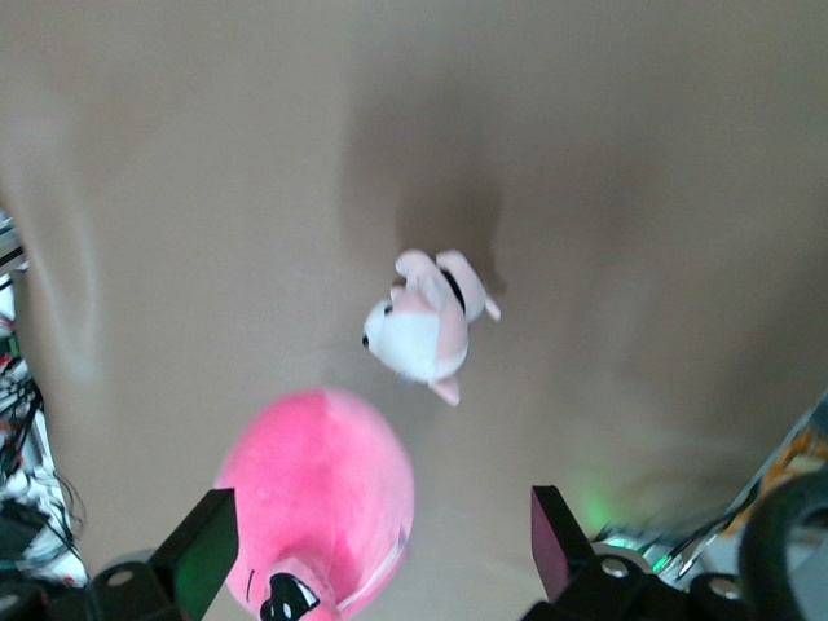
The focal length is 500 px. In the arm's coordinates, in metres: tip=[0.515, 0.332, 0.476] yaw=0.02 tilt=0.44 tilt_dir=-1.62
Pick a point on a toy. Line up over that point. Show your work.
Toy: at (415, 330)
Where the gripper would land: (414, 144)
Error right in the image ≈ 0.003 m
Error up in the image ≈ -0.154 m
Image right, in the arm's axes = (cos(yaw), sin(yaw)) = (cos(0.02), sin(0.02)) = (1.000, 0.020)
Image up, in the arm's axes = (-sin(yaw), cos(yaw)) = (-0.020, 1.000)
Move = error right × image right + error up × image up = 0.003 × (1.000, 0.020) + (-0.154) × (-0.020, 1.000) = (0.006, -0.154) m
New position = tip + move = (0.515, 0.332) + (0.006, -0.154) = (0.521, 0.178) m
Distance to move = √(0.006² + (-0.154)²) = 0.154 m
Lined up before the move (within 0.02 m)? 0.154 ≥ 0.02, so no
